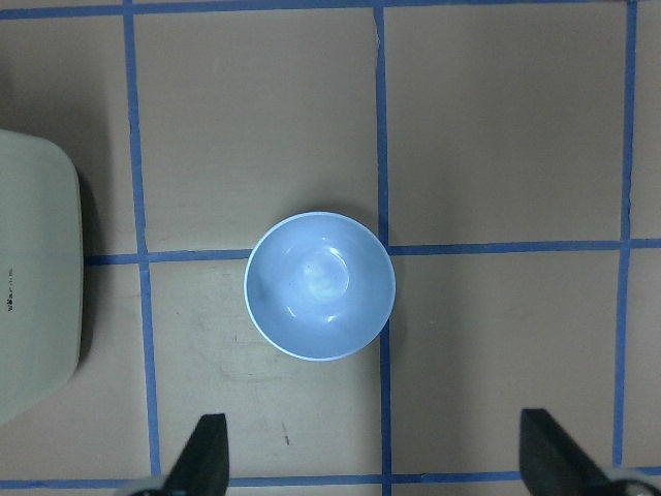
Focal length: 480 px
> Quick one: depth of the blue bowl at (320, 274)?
480 mm
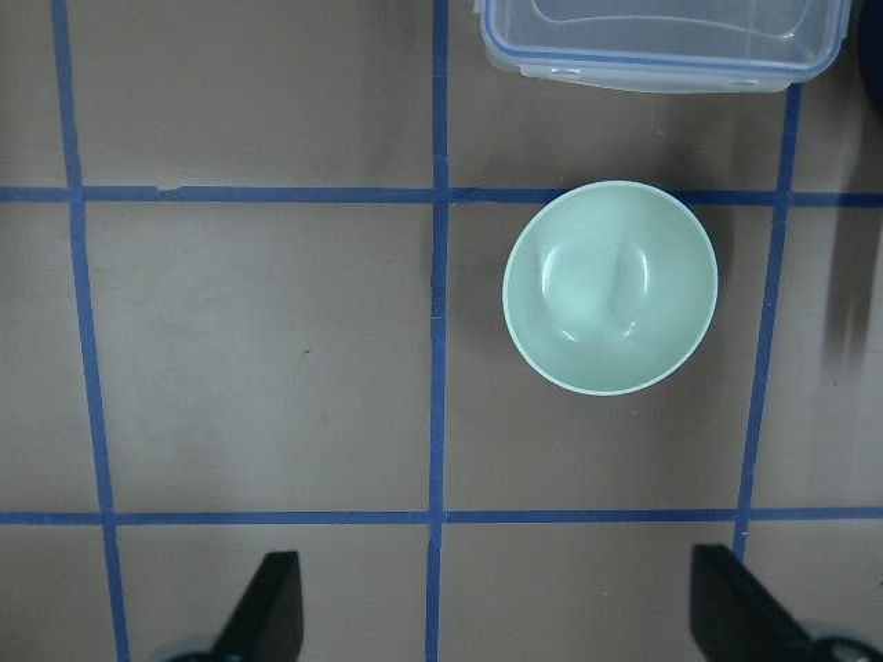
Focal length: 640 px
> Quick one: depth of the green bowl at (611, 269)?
449 mm
